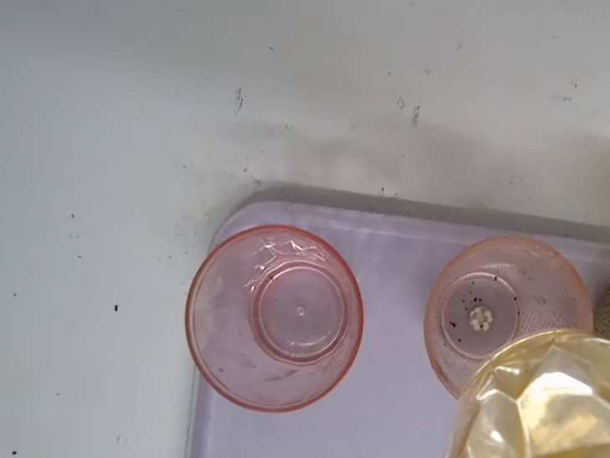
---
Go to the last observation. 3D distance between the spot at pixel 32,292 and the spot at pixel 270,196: 14 cm
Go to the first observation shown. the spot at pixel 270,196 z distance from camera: 33 cm
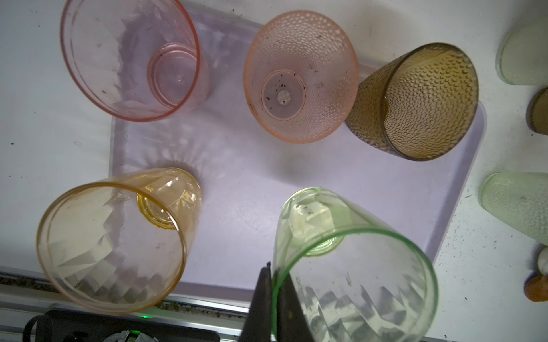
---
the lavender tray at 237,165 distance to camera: 21 cm
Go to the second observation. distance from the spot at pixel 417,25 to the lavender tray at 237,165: 23 cm
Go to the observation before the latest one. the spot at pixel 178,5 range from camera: 35 cm
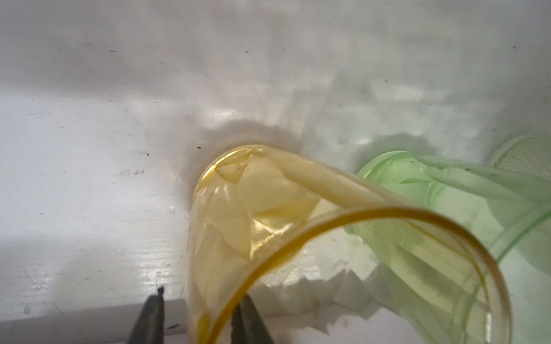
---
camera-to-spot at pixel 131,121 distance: 14 cm
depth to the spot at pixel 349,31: 16 cm
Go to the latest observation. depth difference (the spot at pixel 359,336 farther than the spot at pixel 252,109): 6 cm
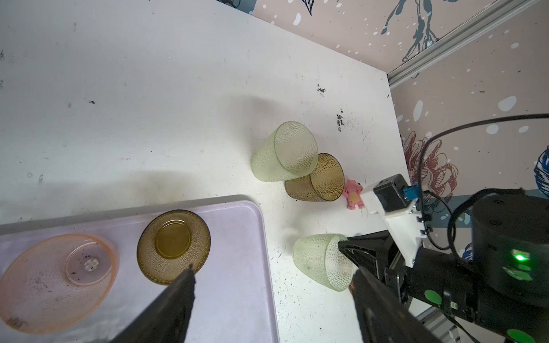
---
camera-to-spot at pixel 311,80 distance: 50 cm
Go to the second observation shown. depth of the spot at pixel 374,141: 15 cm
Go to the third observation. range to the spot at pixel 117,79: 13 cm
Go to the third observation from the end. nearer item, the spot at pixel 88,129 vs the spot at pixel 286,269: the spot at pixel 286,269
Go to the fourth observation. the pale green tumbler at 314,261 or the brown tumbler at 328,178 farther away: the brown tumbler
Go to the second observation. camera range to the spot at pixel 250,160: 21 cm
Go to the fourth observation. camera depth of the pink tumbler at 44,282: 20 cm
